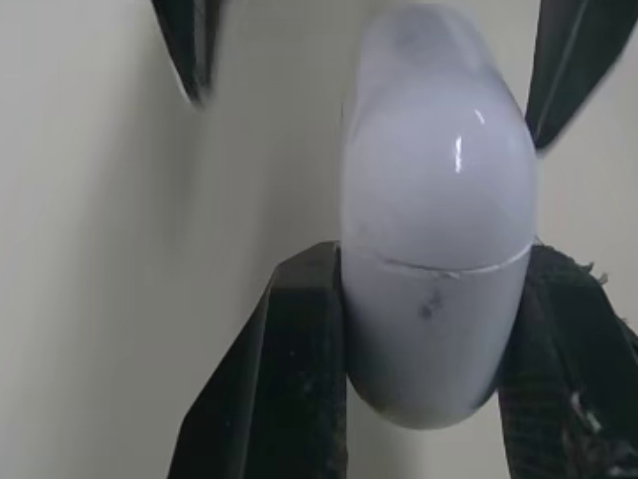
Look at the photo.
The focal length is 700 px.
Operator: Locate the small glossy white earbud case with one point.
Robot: (435, 237)
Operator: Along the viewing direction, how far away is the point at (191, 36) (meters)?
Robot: Close to 0.093 metres.
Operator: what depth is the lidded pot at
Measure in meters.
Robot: I can't find the lidded pot in this picture.
